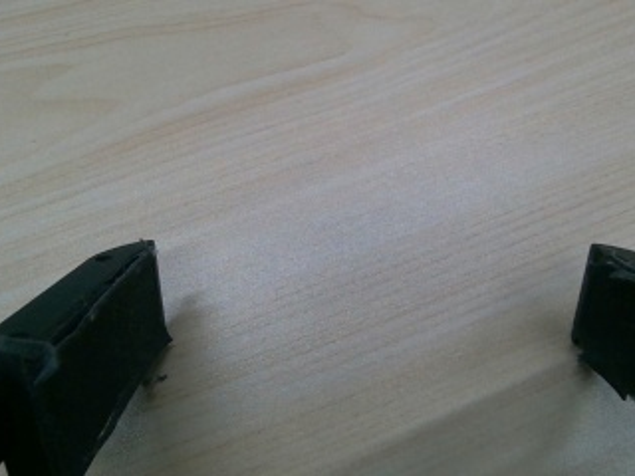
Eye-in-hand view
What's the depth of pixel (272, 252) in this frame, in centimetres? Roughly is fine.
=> The camera is 11 cm from pixel (272, 252).
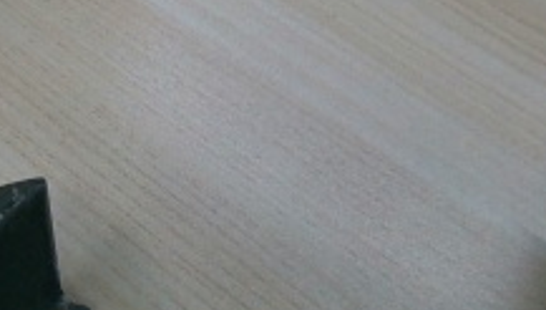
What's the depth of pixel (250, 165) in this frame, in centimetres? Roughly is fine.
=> The camera is 11 cm from pixel (250, 165).
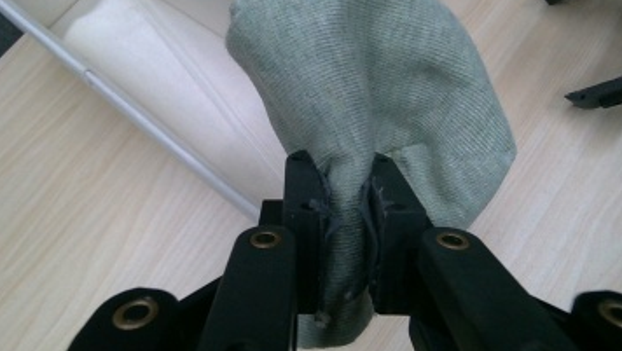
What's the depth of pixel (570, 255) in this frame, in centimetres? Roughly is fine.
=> The camera is 27 cm from pixel (570, 255).
